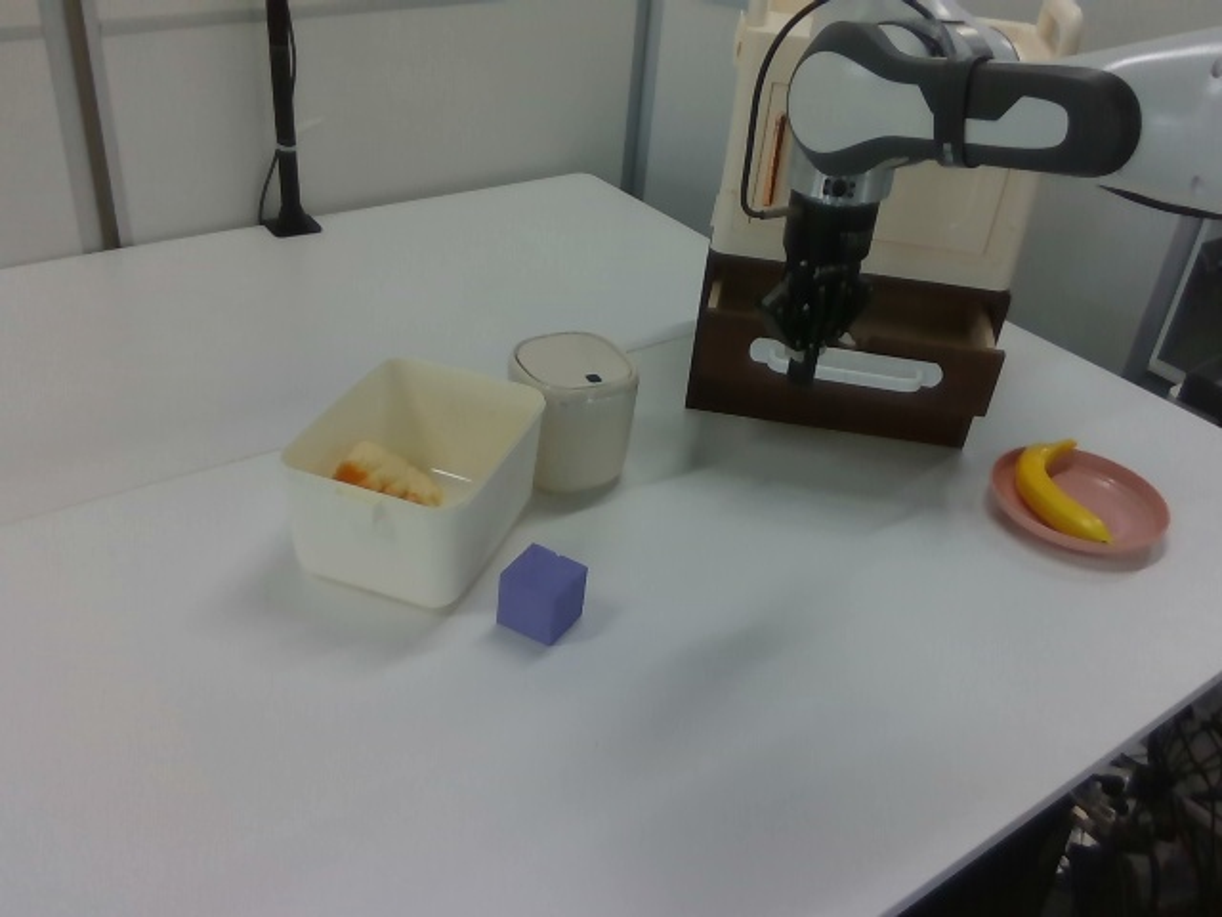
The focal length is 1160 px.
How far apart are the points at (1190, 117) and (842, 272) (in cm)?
38.5
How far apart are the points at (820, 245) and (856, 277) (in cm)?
7.6
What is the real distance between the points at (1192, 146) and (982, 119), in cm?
11.9
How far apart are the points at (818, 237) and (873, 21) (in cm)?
17.3
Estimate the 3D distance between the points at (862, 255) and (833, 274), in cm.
3.8
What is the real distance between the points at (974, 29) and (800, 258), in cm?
22.7
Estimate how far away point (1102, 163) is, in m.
0.67
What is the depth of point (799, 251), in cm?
97.2
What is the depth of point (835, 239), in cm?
95.2
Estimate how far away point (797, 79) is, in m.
0.80
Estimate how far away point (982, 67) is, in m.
0.70
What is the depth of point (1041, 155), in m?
0.69
